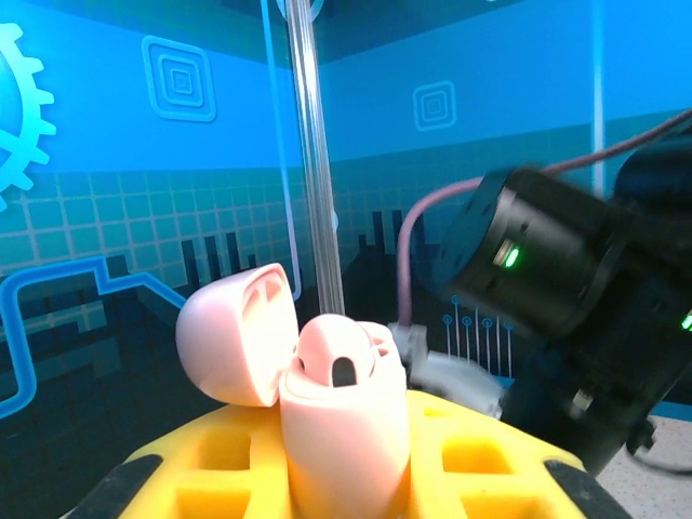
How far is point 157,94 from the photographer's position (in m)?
0.605

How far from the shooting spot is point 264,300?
7.9 cm

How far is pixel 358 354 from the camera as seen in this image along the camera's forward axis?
0.065m

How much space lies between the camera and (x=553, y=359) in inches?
8.42

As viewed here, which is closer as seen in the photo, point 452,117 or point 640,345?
point 640,345

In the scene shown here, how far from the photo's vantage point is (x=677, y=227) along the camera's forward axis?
0.595ft

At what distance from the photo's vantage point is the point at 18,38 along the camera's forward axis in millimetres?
471

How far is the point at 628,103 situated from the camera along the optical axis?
1.872 feet

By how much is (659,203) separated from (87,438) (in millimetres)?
626

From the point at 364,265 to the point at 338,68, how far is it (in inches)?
15.25

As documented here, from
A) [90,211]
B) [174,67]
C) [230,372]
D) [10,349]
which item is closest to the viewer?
[230,372]

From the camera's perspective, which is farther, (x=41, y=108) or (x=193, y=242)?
(x=193, y=242)

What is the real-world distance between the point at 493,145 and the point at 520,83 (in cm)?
9.7

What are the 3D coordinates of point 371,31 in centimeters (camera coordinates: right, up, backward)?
(4.6, 41.0, -75.6)

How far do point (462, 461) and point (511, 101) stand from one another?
688 millimetres

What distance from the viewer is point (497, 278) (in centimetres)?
17.9

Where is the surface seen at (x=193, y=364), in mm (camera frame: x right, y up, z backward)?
(-26, -18, -70)

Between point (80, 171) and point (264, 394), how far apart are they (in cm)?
57.0

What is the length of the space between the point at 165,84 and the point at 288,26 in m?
0.319

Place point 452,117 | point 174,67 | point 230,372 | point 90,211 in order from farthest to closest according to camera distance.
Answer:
point 452,117 → point 174,67 → point 90,211 → point 230,372

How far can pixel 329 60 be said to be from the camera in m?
0.815

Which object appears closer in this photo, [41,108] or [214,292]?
[214,292]

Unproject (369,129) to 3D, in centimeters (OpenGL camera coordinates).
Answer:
(4.4, 24.6, -79.8)
